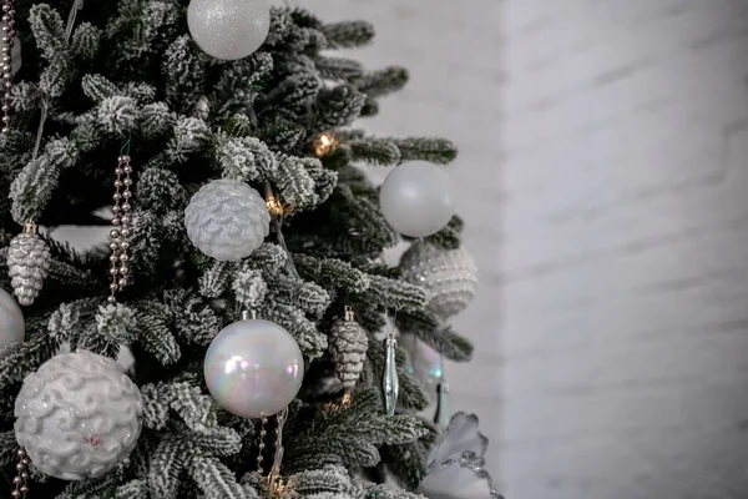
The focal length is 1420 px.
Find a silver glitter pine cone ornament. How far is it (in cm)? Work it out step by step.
Position in the image: (28, 265)
Opposite edges: (25, 305), (30, 223)
Apparent size = √((30 - 25)² + (305 - 223)²) = 82 px
True size ≈ 6.7 cm
Distance = focal length · true size / apparent size = 1420 · 6.7 / 82 = 116.0 cm
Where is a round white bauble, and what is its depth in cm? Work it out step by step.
Position in the image: (77, 416)
Opposite edges: (34, 463), (122, 369)
Apparent size = √((122 - 34)² + (463 - 369)²) = 129 px
True size ≈ 10.1 cm
Distance = focal length · true size / apparent size = 1420 · 10.1 / 129 = 111.2 cm
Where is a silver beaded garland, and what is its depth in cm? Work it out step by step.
Position in the image: (120, 227)
Opposite edges: (114, 302), (124, 155)
Apparent size = √((124 - 114)² + (302 - 155)²) = 147 px
True size ≈ 12.5 cm
Distance = focal length · true size / apparent size = 1420 · 12.5 / 147 = 120.7 cm
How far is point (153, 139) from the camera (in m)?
1.225
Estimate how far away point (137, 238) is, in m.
1.211
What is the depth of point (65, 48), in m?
1.244
